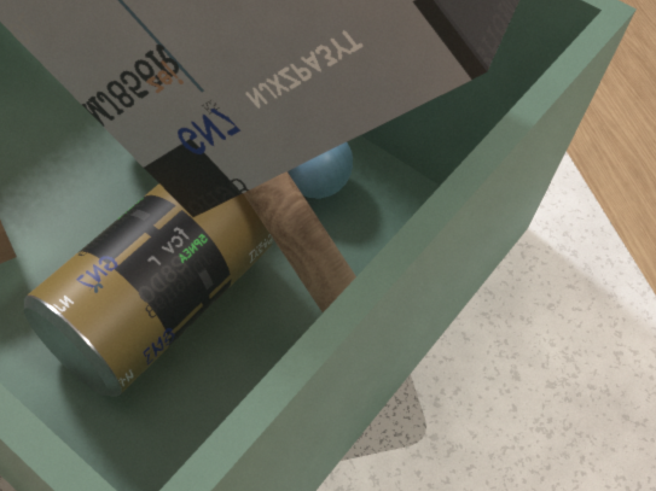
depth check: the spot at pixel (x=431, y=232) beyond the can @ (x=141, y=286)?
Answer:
no
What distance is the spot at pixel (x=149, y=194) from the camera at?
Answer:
0.422 metres
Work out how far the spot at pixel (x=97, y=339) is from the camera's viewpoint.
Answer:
0.372 metres
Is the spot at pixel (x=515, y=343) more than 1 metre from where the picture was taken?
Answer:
no
